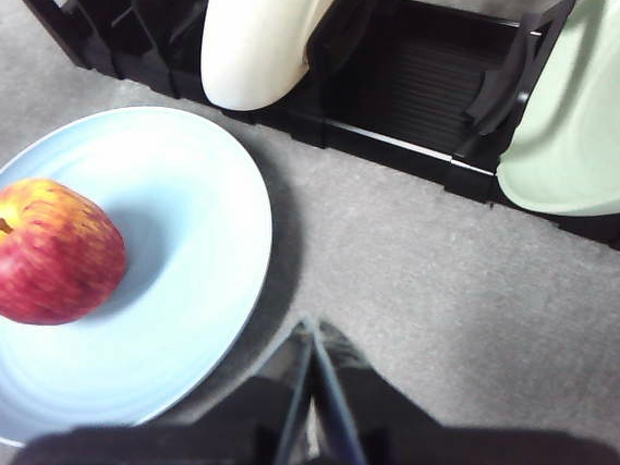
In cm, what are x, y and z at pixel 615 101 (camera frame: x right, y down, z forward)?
(14.4, -6.2, 23.2)

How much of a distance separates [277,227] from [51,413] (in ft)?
0.487

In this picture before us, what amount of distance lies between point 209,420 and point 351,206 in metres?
0.211

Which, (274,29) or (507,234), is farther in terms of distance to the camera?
(507,234)

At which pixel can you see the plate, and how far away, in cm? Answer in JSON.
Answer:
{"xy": [185, 248], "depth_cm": 28.2}

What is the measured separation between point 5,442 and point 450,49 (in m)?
0.322

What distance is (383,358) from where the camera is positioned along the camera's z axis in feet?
0.784

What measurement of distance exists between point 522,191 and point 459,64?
0.412ft

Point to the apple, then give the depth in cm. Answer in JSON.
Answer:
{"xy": [38, 253], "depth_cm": 22.1}

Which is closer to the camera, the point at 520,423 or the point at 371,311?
the point at 520,423

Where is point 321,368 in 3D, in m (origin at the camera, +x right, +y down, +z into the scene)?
(0.003, 0.029, 0.103)

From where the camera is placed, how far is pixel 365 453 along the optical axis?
0.071m

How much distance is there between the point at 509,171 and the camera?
233mm

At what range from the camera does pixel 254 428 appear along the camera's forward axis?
58 millimetres

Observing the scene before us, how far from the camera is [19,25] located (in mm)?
413

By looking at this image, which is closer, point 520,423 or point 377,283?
point 520,423

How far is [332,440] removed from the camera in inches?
3.77

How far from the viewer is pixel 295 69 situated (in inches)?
9.55

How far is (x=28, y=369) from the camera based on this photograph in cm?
26.2
